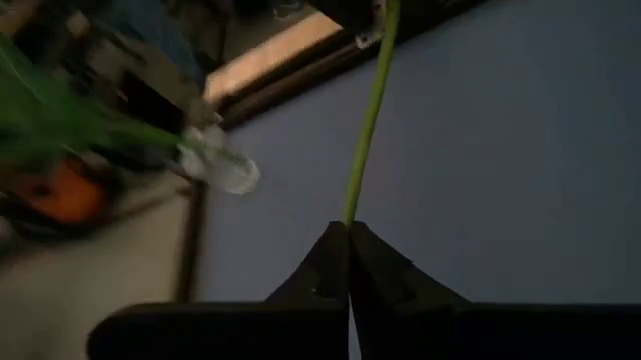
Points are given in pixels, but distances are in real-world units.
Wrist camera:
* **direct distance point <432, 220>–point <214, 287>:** 27 centimeters
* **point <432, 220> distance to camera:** 30 centimeters
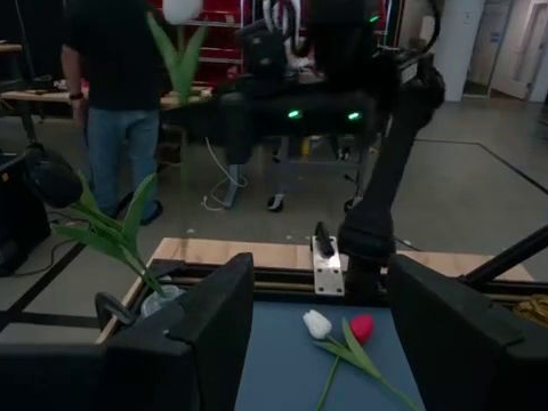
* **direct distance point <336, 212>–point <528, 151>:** 310 centimeters
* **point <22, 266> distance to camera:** 210 centimeters
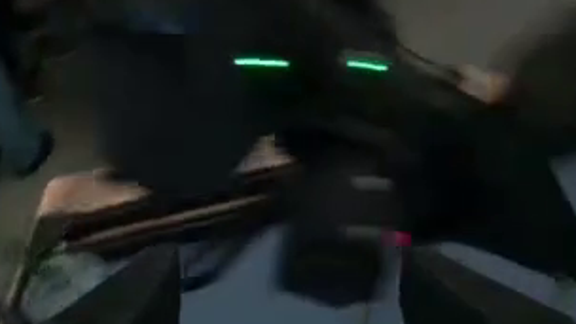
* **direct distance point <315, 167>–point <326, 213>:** 2 centimeters
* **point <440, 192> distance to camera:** 25 centimeters
